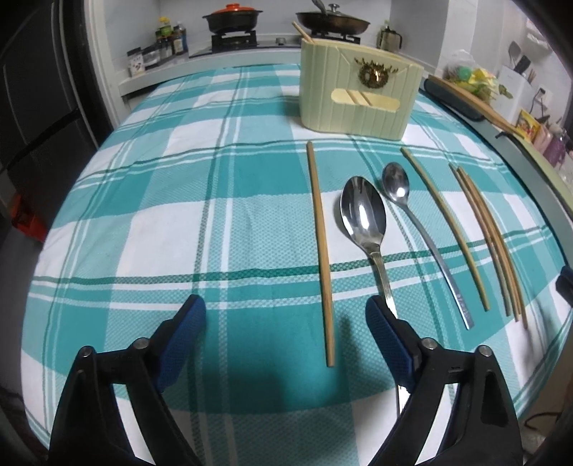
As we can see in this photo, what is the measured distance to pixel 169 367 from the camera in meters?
0.065

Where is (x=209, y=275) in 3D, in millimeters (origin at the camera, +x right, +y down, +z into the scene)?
(-54, 28, 153)

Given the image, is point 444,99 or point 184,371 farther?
point 444,99

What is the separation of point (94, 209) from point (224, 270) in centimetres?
19.7

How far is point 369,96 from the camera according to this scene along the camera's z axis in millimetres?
224

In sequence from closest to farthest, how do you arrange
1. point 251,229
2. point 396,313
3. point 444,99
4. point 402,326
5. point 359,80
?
1. point 402,326
2. point 396,313
3. point 251,229
4. point 359,80
5. point 444,99

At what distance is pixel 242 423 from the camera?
0.095 m

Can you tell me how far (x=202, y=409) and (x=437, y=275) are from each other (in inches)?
7.96

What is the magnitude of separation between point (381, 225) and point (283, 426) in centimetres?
16.1

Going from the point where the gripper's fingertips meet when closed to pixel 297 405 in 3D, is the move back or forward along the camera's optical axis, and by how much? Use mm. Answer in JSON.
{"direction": "back", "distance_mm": 27}

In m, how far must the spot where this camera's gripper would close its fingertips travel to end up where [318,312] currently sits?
0.029

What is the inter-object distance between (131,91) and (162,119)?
0.439 m

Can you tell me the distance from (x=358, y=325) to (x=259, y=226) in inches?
4.22

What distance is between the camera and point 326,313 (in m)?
0.138

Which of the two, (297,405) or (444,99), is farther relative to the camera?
(444,99)

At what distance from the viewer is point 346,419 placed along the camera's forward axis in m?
0.096

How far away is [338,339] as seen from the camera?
128 mm

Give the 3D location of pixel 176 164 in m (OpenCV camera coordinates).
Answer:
(-0.128, -0.087, 0.232)

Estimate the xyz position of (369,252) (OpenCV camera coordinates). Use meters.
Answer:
(0.066, 0.012, 0.164)

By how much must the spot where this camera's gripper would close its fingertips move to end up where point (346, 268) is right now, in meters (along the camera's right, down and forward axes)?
(0.046, -0.012, 0.028)

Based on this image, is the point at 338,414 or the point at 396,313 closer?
the point at 338,414

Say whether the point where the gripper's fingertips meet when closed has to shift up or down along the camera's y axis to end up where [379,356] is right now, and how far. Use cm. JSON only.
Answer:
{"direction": "down", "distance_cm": 4.3}

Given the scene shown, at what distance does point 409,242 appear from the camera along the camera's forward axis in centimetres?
17.1

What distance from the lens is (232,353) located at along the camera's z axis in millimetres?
122

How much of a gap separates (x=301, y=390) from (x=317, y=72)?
0.305 metres

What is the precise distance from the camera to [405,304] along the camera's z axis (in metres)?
0.140

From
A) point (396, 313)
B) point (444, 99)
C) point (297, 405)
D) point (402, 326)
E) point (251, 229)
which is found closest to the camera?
point (402, 326)
